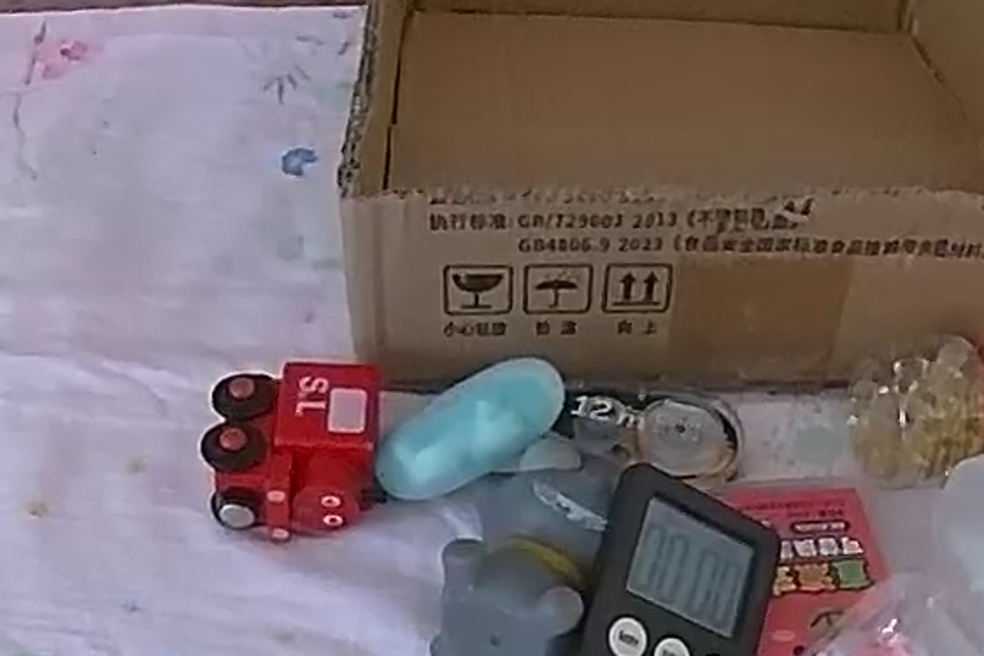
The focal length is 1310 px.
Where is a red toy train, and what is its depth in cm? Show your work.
Location: (297, 442)
Opposite edges: (200, 450), (374, 450)
Apparent size = 374 − 200 = 174 px
Real size ≈ 4.9 cm
Distance = focal length × real size ÷ apparent size = 1310 × 4.9 ÷ 174 = 36.9 cm
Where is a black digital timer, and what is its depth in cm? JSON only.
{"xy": [667, 648], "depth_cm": 32.1}
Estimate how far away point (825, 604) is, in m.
0.35
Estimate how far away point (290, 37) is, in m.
0.57
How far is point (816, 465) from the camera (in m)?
0.40
